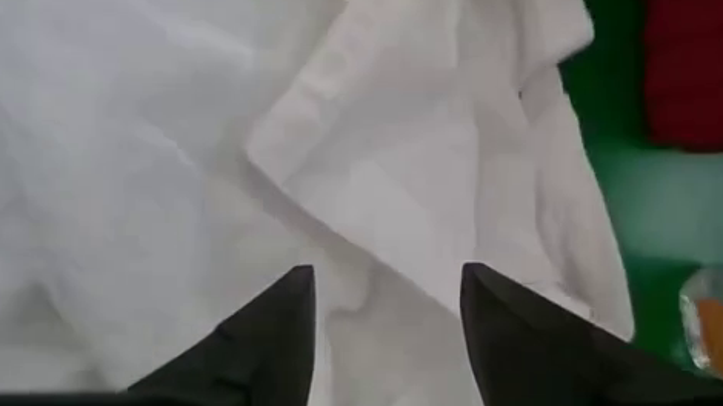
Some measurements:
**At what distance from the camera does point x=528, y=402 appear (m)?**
0.08 metres.

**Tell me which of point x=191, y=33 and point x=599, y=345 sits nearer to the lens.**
Point x=599, y=345.

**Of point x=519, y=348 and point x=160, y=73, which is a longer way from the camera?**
Point x=160, y=73.

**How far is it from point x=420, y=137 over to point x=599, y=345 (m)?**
0.17 metres.

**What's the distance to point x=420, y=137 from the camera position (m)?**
0.23 metres.

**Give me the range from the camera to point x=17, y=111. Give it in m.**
0.17 metres.

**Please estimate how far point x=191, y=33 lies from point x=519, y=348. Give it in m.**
0.18 metres.

